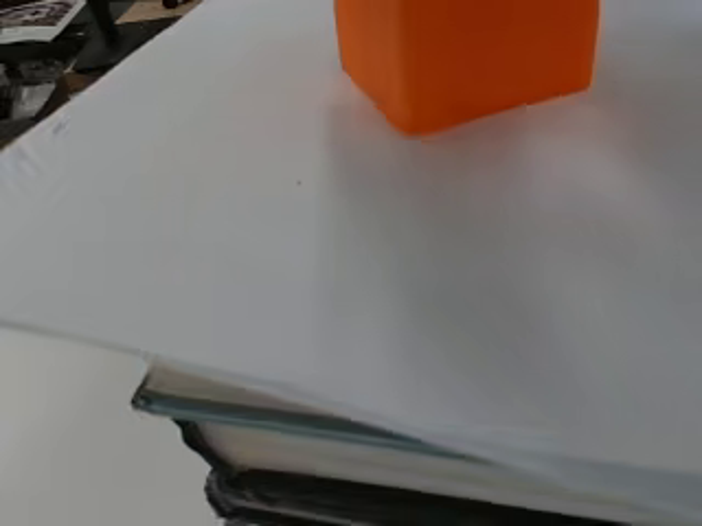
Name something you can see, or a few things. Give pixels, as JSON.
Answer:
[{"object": "cube", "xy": [466, 55]}]

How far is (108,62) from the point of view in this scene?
900 millimetres
